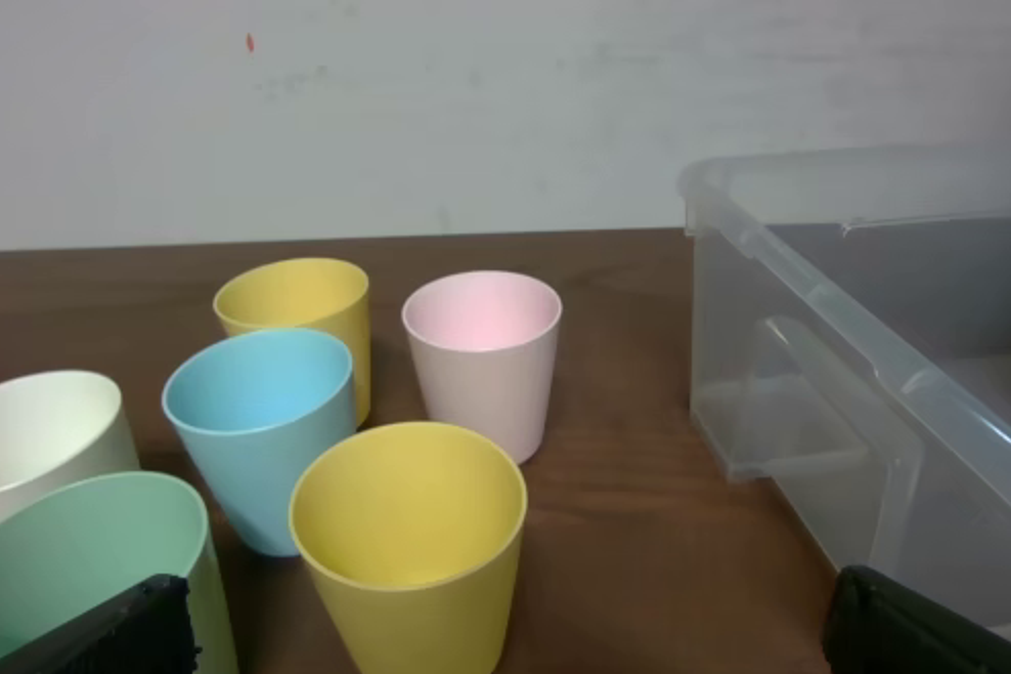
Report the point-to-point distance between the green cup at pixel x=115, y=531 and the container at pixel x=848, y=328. 10.0 inches
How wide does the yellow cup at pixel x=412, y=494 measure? 2.7 inches
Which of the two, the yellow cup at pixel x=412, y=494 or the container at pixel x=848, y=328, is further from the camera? the yellow cup
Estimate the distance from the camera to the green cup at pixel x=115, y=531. 9.2 inches
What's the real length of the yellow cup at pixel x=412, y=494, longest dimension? 3.8 inches
